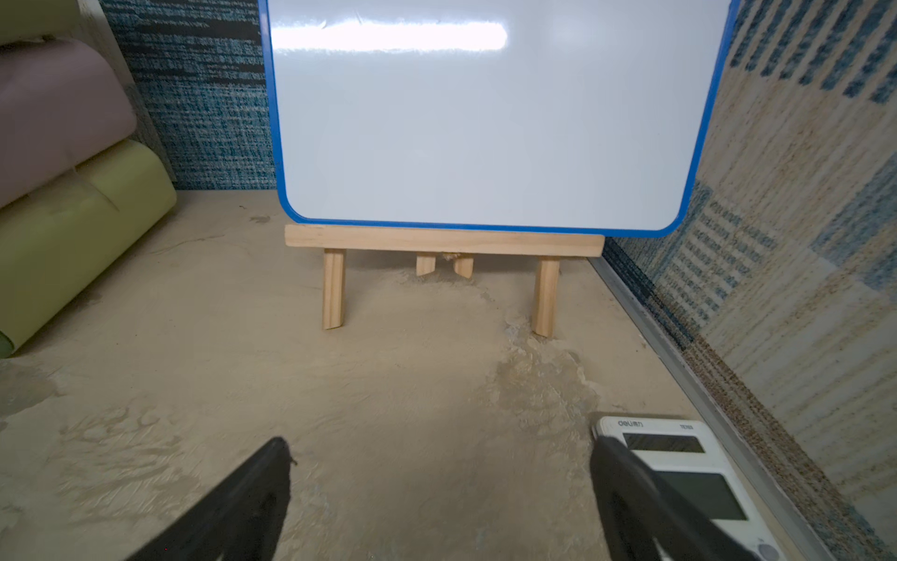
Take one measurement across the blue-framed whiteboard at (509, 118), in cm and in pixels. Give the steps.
Real size: about 30.0 cm
Opposite edges: (270, 118), (709, 118)
Apparent size = 709 - 270 = 439 px
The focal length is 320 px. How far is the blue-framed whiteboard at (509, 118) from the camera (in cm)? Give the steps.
Depth = focal length * real size / apparent size = 320 * 30.0 / 439 = 21.9 cm
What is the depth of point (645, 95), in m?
0.213
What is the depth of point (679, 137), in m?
0.222
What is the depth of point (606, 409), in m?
0.234
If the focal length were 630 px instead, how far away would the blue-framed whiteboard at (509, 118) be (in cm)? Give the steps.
Depth = focal length * real size / apparent size = 630 * 30.0 / 439 = 43.1 cm
